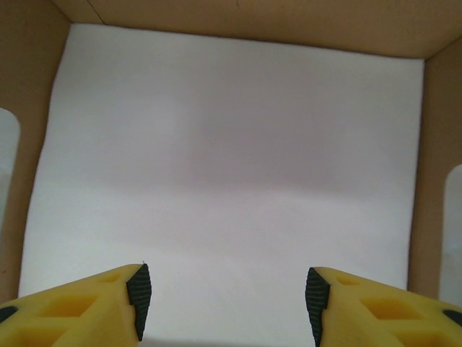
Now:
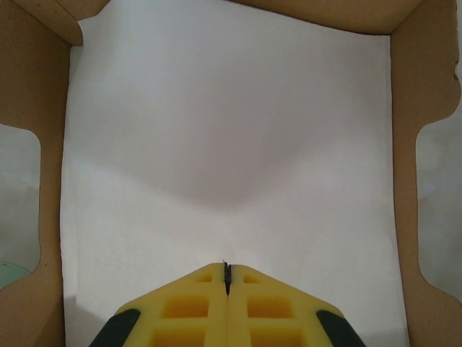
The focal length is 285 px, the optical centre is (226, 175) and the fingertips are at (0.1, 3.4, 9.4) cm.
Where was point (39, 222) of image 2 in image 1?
[3, 218]
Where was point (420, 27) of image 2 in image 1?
out of view
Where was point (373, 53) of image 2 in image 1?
[405, 81]
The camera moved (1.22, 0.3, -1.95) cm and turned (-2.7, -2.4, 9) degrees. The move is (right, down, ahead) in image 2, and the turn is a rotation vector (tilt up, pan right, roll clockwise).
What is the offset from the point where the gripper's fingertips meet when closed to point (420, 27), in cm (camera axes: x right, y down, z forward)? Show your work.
Match in image 1: out of view, so can't triangulate
Depth ≈ 13.9 cm
Right of the camera ≈ 9.6 cm
Down from the camera ≈ -7.4 cm
From the fingertips = (right, down, depth) - fingertips = (9.6, -7.4, 13.9) - (0.1, 3.4, 9.4) = (9.5, -10.8, 4.5) cm
Is that point where the fingertips would close? no
